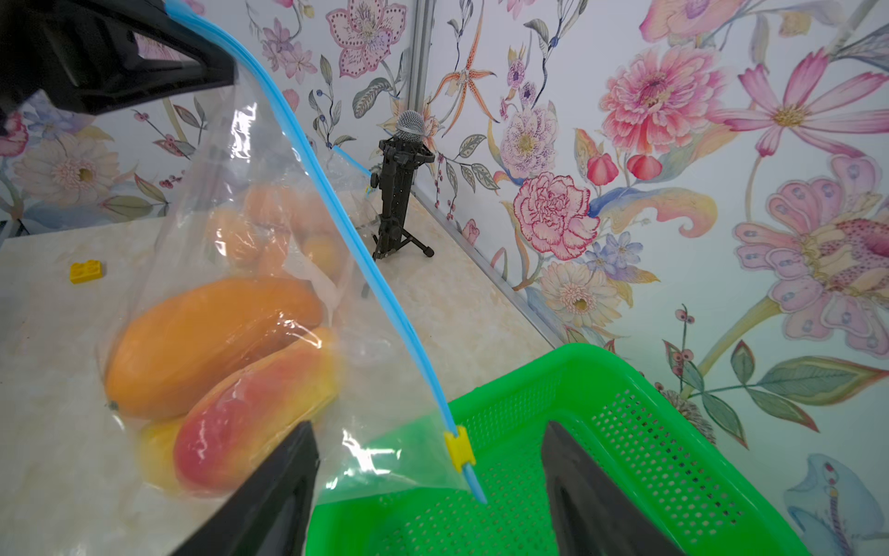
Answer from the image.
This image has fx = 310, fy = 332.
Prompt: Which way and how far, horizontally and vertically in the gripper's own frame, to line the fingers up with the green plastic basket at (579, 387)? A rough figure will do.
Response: It's 7 inches to the right and 8 inches down in the gripper's frame.

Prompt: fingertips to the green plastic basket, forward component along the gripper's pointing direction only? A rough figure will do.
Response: About 9 inches.

